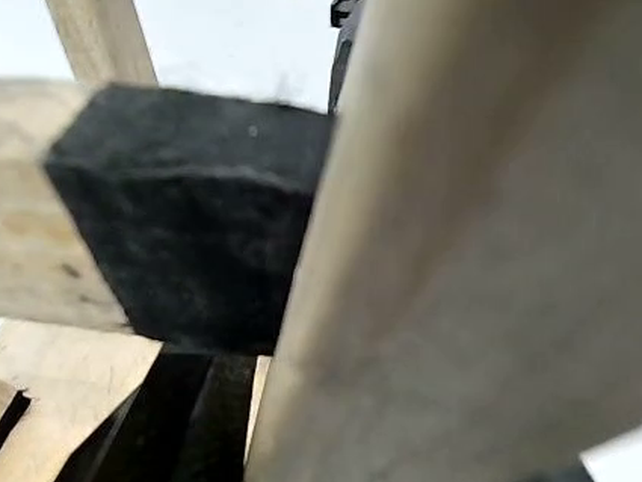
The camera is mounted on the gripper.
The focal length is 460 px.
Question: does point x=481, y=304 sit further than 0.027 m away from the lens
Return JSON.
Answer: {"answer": true}

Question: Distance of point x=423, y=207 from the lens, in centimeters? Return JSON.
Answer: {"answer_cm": 3.3}

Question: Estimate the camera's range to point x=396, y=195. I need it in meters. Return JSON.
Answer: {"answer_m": 0.033}

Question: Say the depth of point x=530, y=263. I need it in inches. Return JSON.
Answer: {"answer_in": 1.4}

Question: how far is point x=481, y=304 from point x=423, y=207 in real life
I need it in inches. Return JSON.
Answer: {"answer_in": 0.4}

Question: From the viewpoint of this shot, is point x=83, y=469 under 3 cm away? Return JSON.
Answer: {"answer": false}

